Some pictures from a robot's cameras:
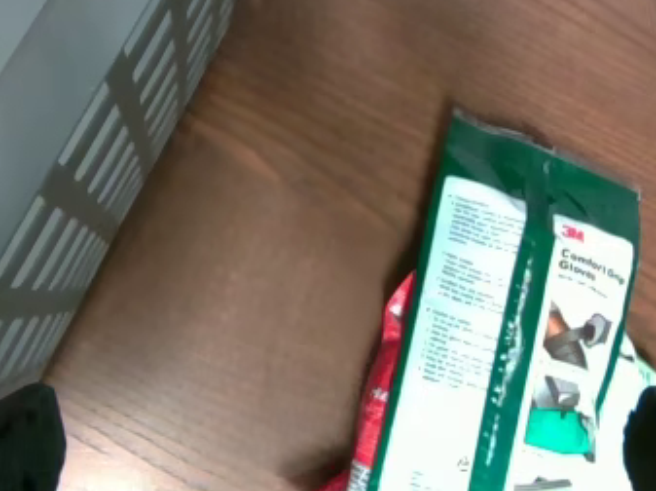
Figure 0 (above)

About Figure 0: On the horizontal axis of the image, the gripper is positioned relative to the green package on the left.
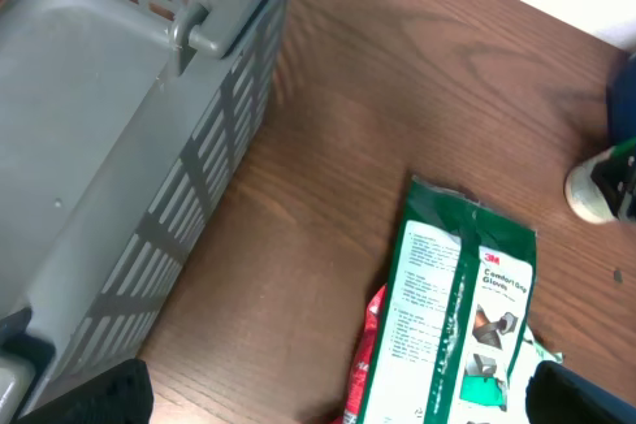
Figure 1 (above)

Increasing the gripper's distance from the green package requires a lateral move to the left.
